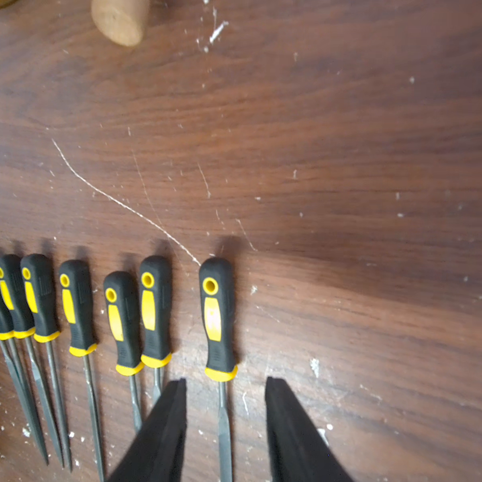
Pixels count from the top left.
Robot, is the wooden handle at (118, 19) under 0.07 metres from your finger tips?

No.

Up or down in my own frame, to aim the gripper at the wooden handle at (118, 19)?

Up.

